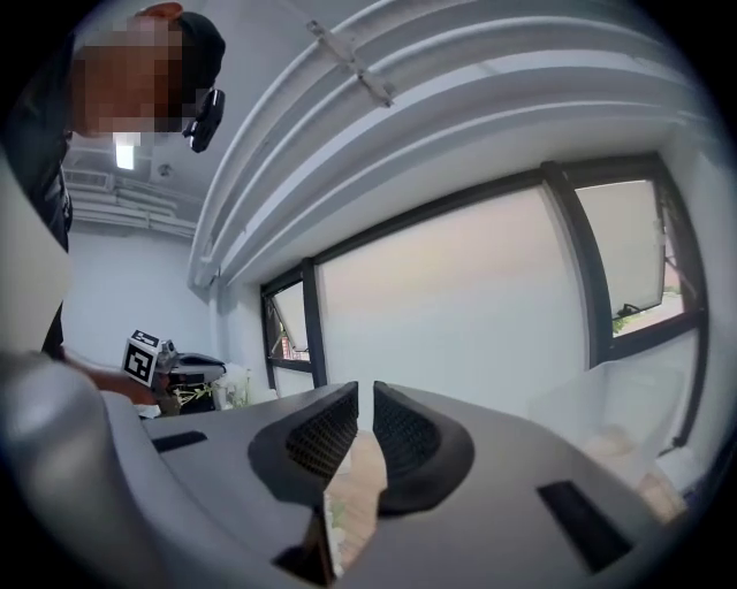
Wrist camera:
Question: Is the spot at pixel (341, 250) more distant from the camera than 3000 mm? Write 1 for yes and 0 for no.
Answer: 0

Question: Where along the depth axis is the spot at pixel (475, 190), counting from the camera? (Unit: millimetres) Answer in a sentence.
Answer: Seen from the camera, the spot at pixel (475, 190) lies at a depth of 648 mm.

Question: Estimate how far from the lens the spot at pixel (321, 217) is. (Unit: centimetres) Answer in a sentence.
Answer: The camera is separated from the spot at pixel (321, 217) by 82.2 cm.

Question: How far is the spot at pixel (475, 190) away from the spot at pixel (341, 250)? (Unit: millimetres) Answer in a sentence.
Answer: The direct distance between the spot at pixel (475, 190) and the spot at pixel (341, 250) works out to 826 mm.

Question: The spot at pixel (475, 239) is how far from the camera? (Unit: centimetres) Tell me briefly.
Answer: The spot at pixel (475, 239) sits 72.7 cm from the camera.

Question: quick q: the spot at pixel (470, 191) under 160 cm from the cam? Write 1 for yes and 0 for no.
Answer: 1

